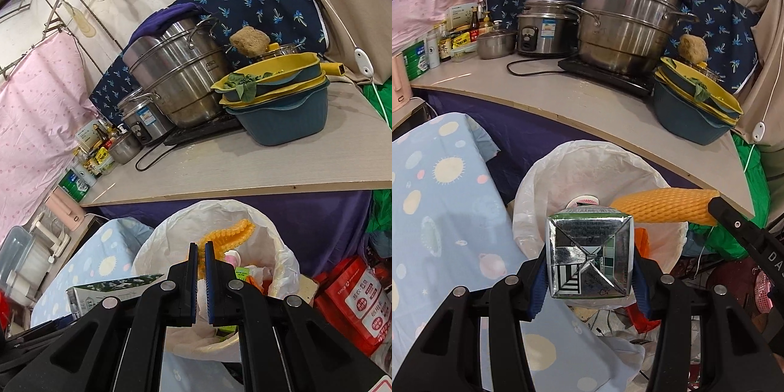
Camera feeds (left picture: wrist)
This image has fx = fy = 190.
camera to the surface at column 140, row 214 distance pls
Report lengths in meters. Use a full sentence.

From the viewpoint of this photo, the surface at column 140, row 214 is 0.776 m away.

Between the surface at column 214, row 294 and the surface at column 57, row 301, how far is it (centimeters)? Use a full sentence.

The straight-line distance between the surface at column 57, row 301 and the surface at column 214, row 294 is 65.6 cm.

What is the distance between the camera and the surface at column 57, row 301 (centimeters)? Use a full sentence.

The distance from the camera to the surface at column 57, row 301 is 41.6 cm.

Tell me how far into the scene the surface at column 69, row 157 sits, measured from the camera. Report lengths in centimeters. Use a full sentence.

Along the camera's viewing axis, the surface at column 69, row 157 is 106.3 cm out.

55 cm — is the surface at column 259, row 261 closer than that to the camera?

yes

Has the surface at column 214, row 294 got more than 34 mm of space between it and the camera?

yes

